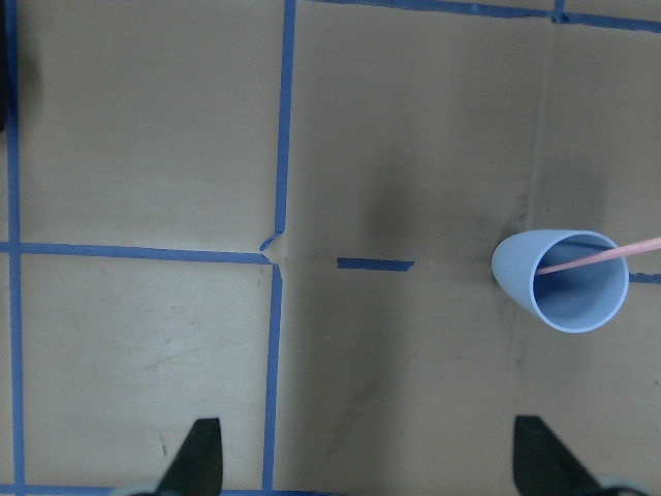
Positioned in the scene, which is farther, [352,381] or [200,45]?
[352,381]

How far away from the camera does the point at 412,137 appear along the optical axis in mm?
445

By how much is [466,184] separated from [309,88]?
172 mm

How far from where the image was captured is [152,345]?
1.494 ft

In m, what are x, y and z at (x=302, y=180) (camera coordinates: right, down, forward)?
(-0.031, -0.062, 0.444)

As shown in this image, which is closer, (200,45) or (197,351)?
(200,45)

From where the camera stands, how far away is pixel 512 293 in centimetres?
40.4

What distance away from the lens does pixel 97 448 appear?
46.5 cm

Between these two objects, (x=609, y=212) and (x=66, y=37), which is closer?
(x=66, y=37)

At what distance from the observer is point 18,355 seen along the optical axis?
17.68 inches

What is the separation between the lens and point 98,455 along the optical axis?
0.47 metres

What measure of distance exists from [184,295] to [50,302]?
12.4 centimetres

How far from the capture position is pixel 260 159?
44.0 cm

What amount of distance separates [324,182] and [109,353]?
26.1cm

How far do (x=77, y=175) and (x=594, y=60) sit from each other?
1.601 ft

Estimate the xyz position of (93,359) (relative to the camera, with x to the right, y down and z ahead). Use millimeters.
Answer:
(-230, 106, 454)

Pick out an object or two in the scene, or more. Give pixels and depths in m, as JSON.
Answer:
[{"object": "chopstick", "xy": [610, 252], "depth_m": 0.350}, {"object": "cup", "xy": [561, 280], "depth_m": 0.441}]

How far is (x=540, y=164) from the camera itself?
45.5 cm
